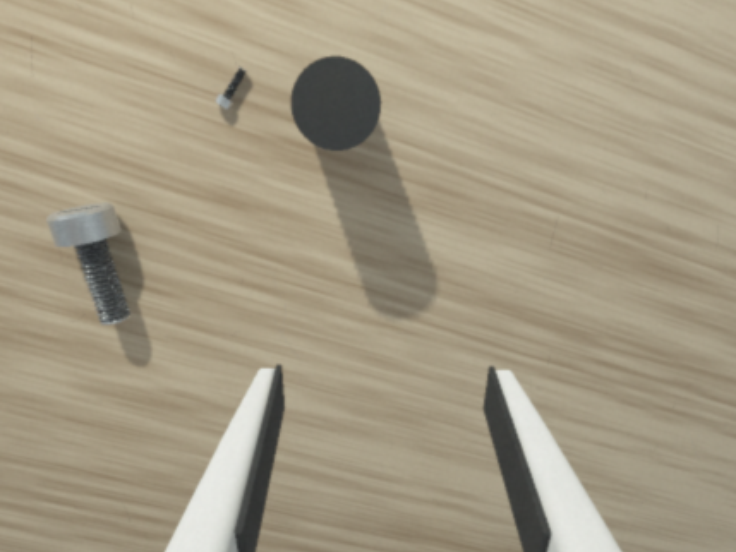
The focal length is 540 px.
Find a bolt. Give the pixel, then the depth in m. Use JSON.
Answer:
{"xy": [230, 90], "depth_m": 0.261}

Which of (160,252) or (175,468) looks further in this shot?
(175,468)

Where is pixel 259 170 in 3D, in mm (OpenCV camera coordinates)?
(-56, -54, 279)

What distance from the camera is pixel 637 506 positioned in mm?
363

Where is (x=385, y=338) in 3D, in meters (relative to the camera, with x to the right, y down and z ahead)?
(0.010, 0.036, 0.313)

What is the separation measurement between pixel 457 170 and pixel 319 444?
0.18m

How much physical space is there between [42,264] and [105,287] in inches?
1.77

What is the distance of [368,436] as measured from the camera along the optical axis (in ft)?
1.09

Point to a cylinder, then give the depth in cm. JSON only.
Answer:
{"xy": [335, 103], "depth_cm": 20.8}

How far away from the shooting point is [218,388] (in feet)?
1.04

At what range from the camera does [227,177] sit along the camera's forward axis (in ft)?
0.92

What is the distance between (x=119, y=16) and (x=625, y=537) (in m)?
0.43

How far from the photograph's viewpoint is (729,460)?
35.6cm

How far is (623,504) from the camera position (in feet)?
1.19

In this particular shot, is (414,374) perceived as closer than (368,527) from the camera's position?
Yes

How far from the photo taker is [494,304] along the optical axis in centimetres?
31.1

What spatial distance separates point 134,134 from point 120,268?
0.07m

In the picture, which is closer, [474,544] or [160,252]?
[160,252]

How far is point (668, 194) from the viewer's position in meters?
0.30
